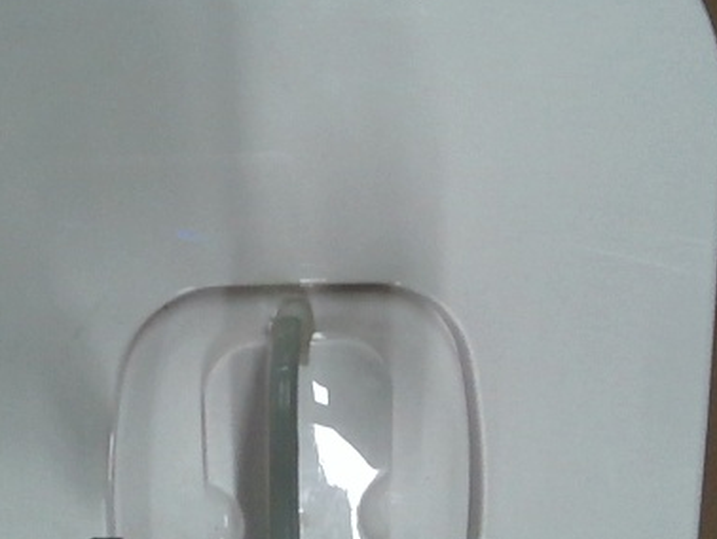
- Please tell me the depth of the spot at column 306, row 92 as seen from the camera. (in inches)
- 7.1in
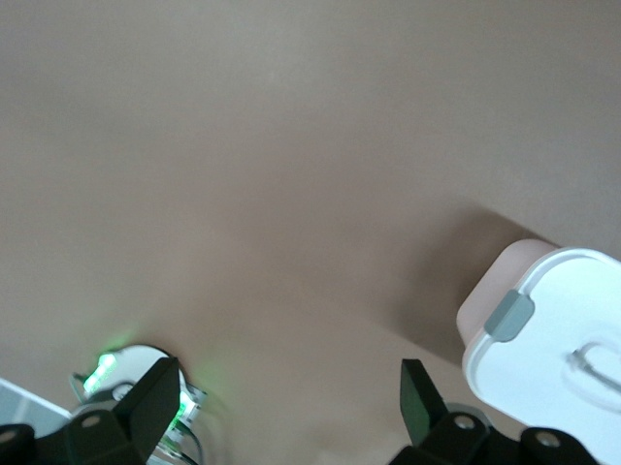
- Please tell me the depth of the spot at column 140, row 190 as seen from the camera. (in inches)
- 24.5in
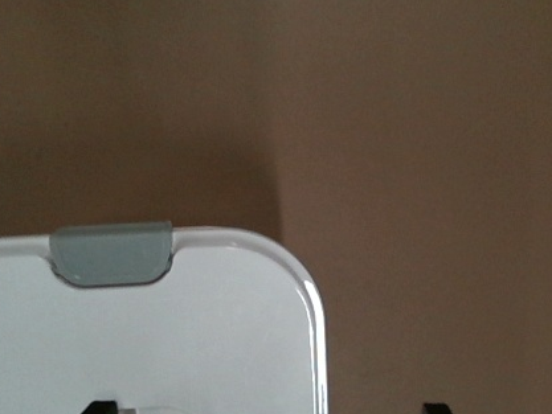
- Please tell me the depth of the spot at column 254, row 274 as seen from the camera. (in inches)
- 11.5in
